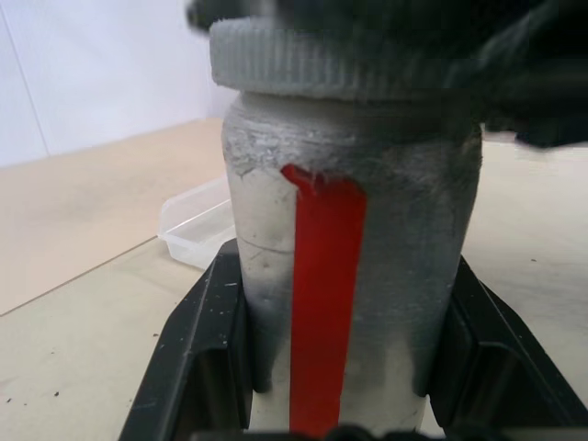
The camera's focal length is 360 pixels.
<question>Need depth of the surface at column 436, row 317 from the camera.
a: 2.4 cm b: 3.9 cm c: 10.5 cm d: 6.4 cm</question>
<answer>d</answer>
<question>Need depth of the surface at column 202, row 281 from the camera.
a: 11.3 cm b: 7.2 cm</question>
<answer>b</answer>
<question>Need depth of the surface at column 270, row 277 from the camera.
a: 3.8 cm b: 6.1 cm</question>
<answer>b</answer>
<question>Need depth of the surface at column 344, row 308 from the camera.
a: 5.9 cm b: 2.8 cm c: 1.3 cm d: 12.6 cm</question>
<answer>a</answer>
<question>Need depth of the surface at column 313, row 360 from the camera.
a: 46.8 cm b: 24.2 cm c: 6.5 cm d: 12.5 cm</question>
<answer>c</answer>
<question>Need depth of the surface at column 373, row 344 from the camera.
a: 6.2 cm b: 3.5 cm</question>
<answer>a</answer>
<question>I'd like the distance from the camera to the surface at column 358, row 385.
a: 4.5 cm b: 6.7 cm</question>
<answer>b</answer>
